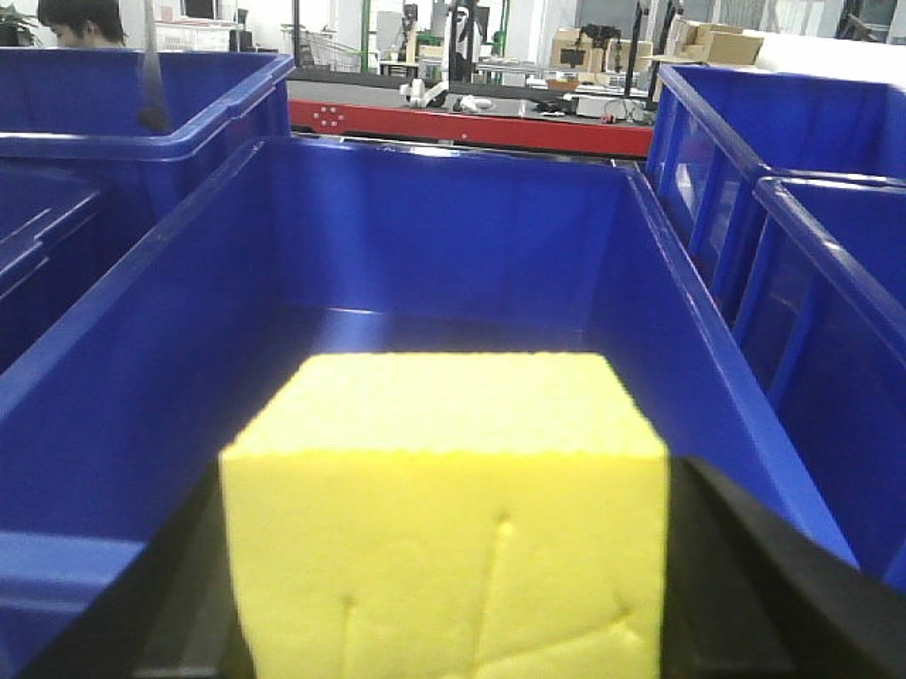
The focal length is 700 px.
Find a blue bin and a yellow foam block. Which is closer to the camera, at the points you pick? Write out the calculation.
Blue bin: pixel (803, 130), depth ≈ 98.8 cm
Yellow foam block: pixel (445, 515), depth ≈ 7.9 cm
Compare the depths: 7.9 < 98.8
Answer: yellow foam block
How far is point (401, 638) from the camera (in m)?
0.086
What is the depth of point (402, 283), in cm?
69.7
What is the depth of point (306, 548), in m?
0.081
